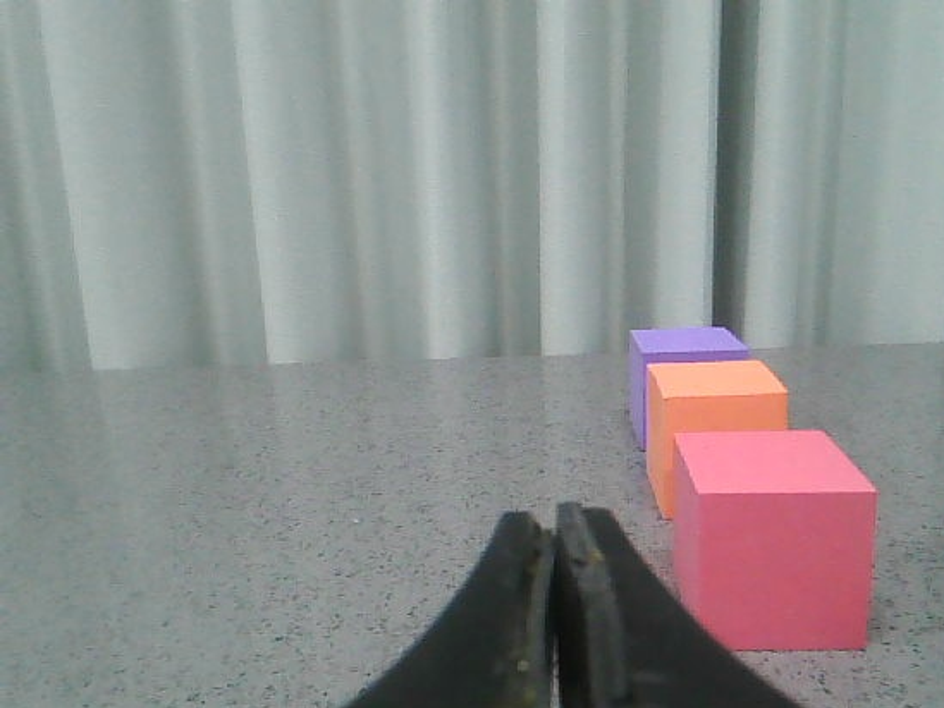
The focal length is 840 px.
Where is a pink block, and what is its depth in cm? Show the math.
Location: (774, 533)
Opposite edges: (775, 432), (775, 648)
Apparent span = 648 - 432 = 216 px
Real span ≈ 8.1 cm
Distance from the camera = focal length × real span / apparent span = 840 × 8.1 / 216 = 31.5 cm
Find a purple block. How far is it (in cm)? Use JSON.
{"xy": [690, 342], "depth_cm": 49.7}
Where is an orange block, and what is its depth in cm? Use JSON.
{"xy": [716, 396], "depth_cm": 38.9}
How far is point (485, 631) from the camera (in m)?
0.084
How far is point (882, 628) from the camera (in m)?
0.312
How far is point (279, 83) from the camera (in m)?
0.659
